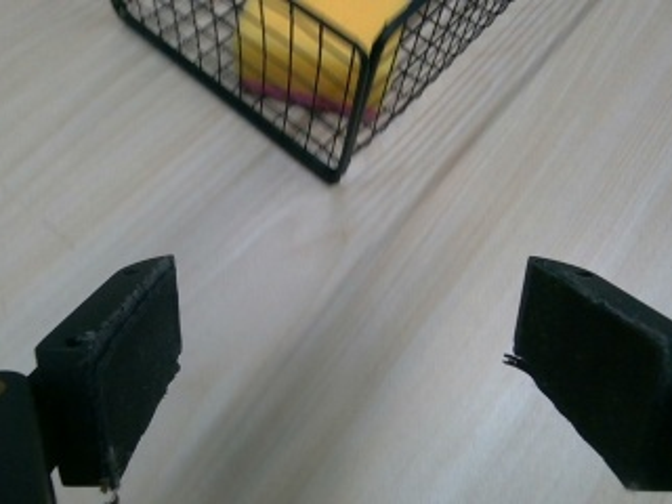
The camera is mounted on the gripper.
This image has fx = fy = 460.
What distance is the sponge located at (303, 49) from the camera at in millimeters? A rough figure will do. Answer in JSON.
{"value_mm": 189}
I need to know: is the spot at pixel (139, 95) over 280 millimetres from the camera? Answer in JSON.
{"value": false}
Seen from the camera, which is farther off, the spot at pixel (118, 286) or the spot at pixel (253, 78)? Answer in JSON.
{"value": "spot at pixel (253, 78)"}
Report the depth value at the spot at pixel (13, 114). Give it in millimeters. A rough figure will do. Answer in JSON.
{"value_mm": 201}
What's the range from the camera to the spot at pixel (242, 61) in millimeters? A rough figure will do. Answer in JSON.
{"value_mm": 203}
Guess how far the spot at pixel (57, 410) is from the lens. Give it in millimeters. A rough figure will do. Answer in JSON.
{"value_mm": 62}
